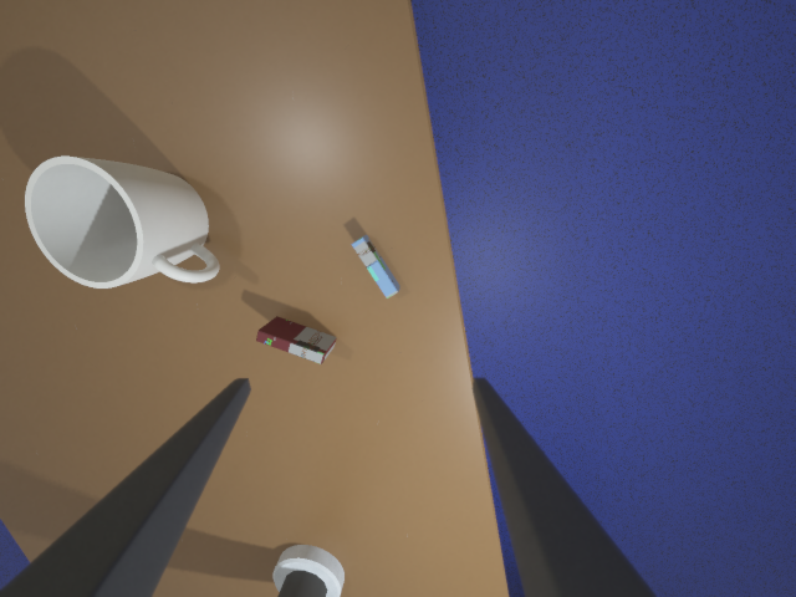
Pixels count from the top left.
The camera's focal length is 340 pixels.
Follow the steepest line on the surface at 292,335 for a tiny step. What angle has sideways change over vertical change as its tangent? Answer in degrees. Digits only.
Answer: 1
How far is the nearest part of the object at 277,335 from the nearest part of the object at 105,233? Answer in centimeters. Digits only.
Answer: 5.8
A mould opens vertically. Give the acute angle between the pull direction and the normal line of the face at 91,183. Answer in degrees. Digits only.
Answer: 86
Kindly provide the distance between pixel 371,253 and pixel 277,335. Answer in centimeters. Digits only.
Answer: 11.4
